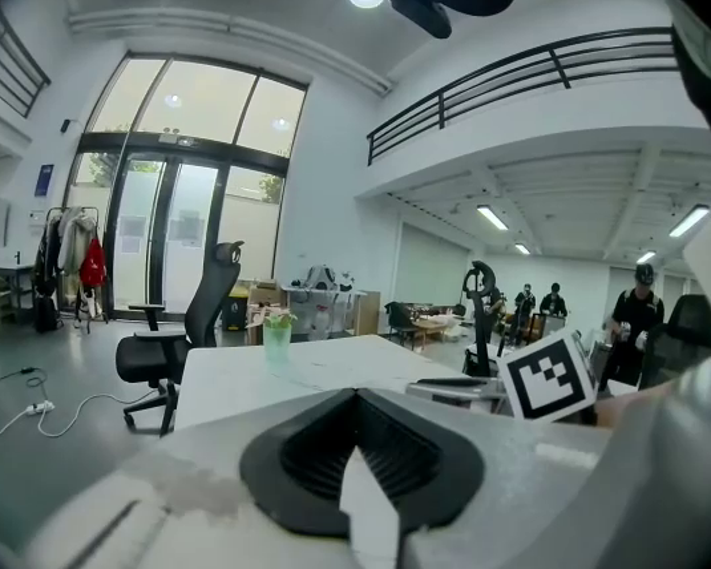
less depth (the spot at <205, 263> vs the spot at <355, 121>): spot at <205, 263>
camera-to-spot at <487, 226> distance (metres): 2.97
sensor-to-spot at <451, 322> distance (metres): 3.19
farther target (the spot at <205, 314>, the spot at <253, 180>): spot at <253, 180>
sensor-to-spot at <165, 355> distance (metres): 0.51
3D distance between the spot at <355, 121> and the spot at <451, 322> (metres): 3.32
